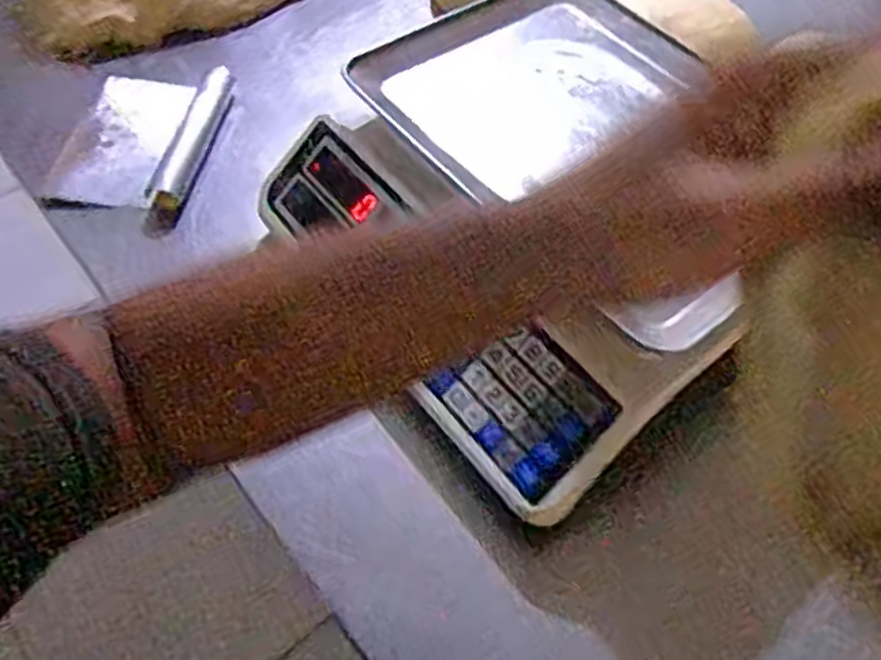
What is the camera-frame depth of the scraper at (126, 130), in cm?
68.8
